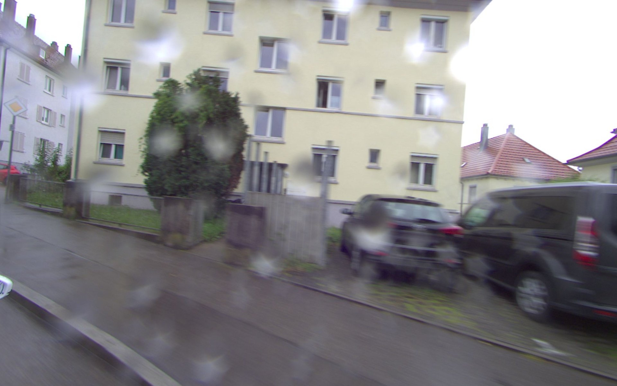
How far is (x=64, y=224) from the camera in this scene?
7241 mm

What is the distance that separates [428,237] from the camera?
16.3 feet

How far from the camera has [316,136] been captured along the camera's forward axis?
1309 centimetres

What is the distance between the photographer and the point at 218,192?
366 inches

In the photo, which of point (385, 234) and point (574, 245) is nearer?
point (574, 245)

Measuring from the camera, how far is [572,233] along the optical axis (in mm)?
3747

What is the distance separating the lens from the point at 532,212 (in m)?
4.59

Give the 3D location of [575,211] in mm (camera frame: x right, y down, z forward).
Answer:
(3097, 112, 3700)

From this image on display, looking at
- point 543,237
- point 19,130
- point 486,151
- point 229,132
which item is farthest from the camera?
point 486,151

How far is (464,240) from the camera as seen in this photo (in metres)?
4.90

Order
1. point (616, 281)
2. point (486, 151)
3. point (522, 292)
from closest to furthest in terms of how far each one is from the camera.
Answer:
point (616, 281)
point (522, 292)
point (486, 151)

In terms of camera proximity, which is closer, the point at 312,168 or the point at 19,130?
the point at 312,168

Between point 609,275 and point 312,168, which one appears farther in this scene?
point 312,168

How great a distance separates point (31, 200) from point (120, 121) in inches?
194

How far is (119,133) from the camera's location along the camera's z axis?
13301mm

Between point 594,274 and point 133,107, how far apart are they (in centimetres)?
1494

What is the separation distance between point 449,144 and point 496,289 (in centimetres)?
862

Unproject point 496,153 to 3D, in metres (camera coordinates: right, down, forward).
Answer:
(16.88, -4.21, 28.65)

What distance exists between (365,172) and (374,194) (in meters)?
0.95

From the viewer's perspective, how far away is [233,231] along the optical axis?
18.1ft

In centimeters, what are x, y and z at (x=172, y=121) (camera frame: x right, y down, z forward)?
(-390, -219, 899)

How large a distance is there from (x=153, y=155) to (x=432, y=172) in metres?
10.7

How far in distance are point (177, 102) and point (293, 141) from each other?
5.11 metres
